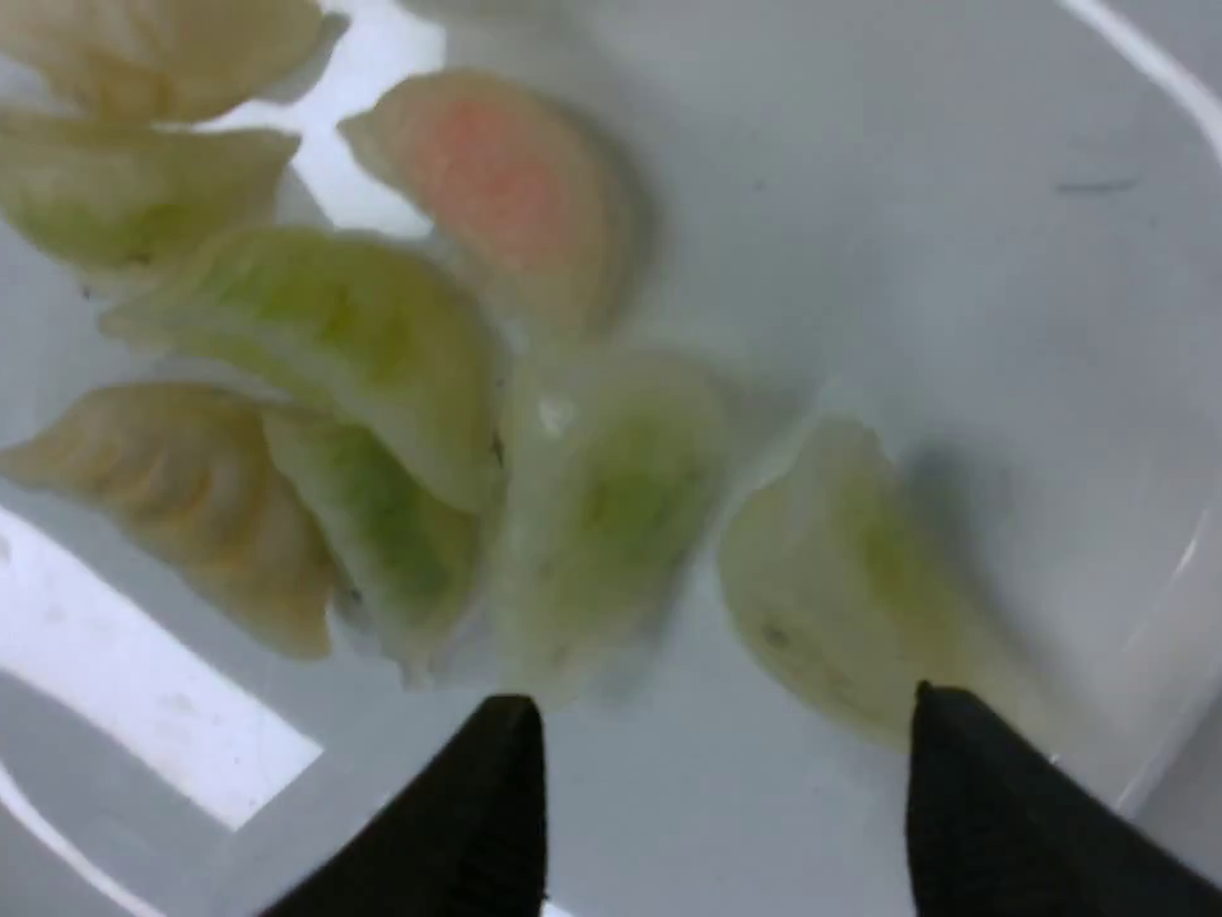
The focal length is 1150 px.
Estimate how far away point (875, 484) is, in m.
0.162
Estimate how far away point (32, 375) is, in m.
0.183
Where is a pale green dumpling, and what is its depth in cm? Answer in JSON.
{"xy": [850, 585], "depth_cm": 16.2}
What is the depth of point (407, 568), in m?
0.165
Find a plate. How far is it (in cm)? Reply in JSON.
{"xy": [1118, 317], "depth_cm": 15.3}
